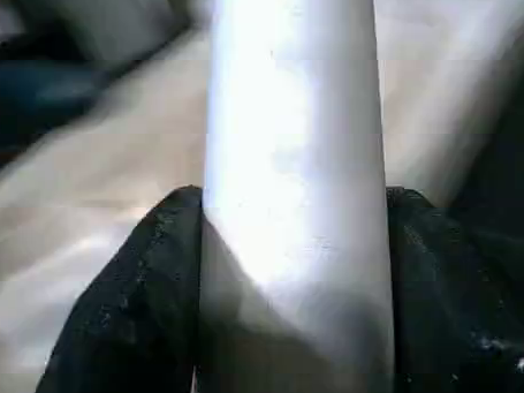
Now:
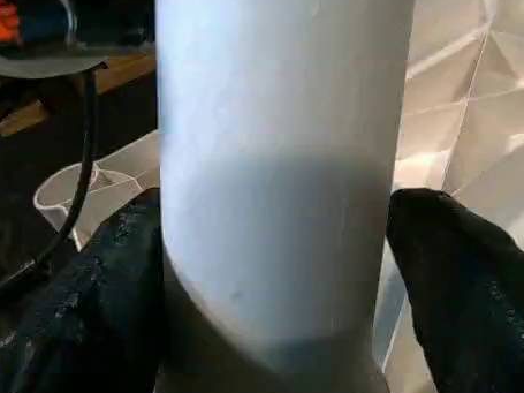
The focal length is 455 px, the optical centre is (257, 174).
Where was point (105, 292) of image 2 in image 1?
on the gripper
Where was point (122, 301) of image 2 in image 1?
on the gripper
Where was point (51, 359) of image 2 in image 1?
on the gripper
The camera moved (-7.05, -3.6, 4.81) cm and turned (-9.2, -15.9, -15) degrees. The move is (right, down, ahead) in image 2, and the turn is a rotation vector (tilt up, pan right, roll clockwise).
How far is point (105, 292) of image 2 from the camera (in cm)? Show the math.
In image 1: it moves with the camera, so can't triangulate
Depth by eye: about 6.8 cm
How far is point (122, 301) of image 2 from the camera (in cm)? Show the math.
In image 1: it moves with the camera, so can't triangulate
Depth by eye: about 6.9 cm
